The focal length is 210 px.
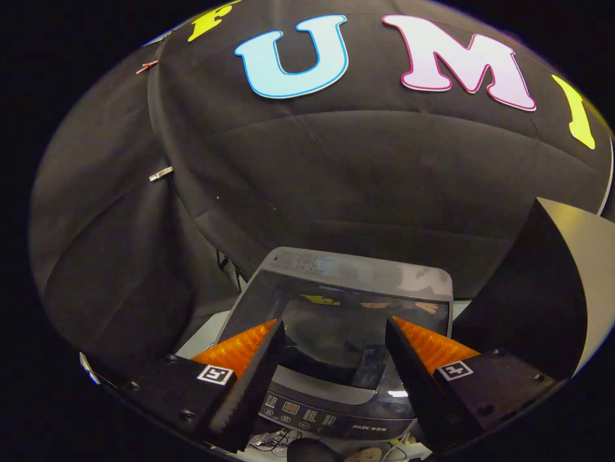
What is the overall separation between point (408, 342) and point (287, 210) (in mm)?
637

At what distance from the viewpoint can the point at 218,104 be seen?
0.497 m

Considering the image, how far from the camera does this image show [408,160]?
435mm

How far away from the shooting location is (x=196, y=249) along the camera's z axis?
946mm

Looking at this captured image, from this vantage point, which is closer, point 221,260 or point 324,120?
point 324,120

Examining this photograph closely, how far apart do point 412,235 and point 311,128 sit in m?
0.452

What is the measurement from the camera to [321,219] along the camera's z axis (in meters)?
0.678

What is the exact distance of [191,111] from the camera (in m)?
0.537

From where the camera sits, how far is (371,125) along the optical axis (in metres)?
0.414

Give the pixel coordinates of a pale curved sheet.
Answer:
(599,269)

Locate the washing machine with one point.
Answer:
[339, 321]

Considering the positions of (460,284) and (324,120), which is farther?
(460,284)

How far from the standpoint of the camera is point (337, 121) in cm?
43.8

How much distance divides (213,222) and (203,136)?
0.439 meters

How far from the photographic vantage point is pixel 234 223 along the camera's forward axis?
86.9 centimetres

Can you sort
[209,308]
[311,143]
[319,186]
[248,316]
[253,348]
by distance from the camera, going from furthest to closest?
1. [209,308]
2. [319,186]
3. [311,143]
4. [248,316]
5. [253,348]

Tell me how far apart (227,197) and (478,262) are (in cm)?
95.9

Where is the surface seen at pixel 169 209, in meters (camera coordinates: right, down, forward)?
(-0.603, -0.112, 0.764)

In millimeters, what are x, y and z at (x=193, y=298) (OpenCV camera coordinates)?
(-646, 410, 981)
